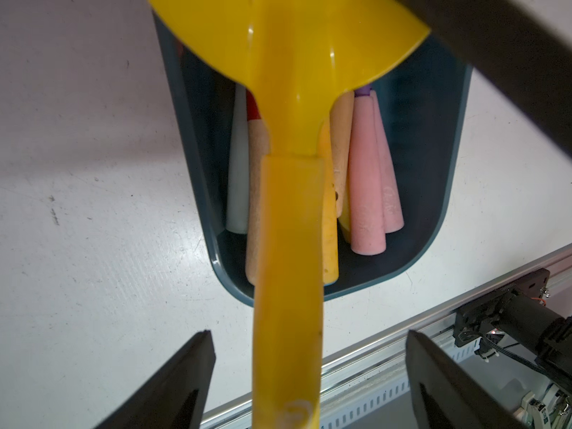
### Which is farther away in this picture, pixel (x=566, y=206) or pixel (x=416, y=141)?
The farther one is pixel (x=566, y=206).

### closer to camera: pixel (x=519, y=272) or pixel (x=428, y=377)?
Pixel (x=428, y=377), it seems.

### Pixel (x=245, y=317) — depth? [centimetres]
It's roughly 22.7 cm from the lens.

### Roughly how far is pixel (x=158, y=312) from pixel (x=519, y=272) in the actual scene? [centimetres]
49.5 cm or so.

